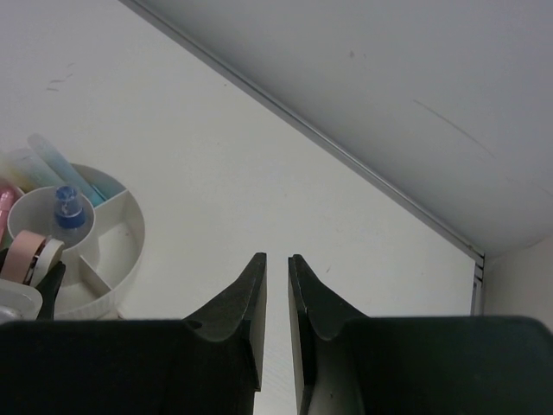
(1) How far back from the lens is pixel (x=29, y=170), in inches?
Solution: 11.2 in
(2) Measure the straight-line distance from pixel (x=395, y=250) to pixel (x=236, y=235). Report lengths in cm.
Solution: 28.5 cm
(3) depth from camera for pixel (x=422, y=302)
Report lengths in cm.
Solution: 55.8 cm
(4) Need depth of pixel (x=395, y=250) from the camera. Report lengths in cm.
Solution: 58.9 cm
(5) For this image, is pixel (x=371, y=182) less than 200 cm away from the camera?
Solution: Yes
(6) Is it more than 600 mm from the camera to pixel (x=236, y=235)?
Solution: No
